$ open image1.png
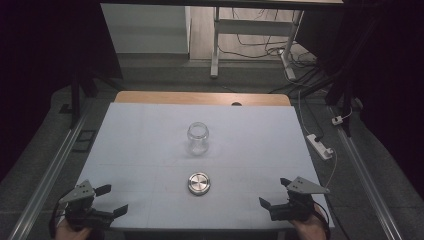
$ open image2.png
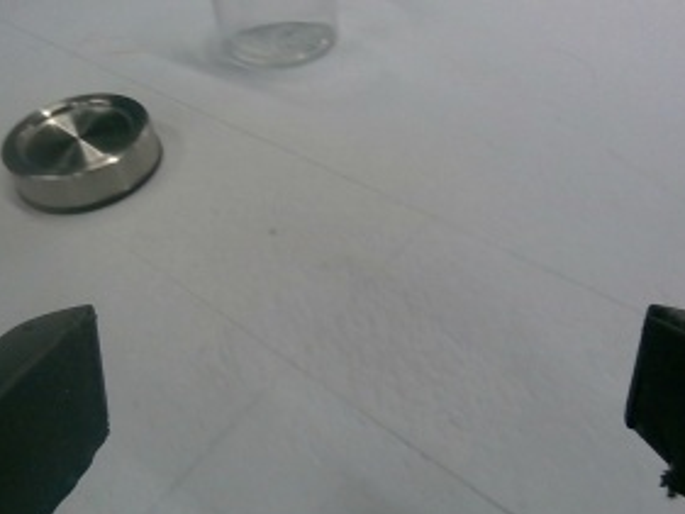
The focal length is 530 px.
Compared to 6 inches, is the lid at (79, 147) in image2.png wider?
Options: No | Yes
No
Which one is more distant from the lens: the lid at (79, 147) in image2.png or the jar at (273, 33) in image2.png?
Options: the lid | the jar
the jar
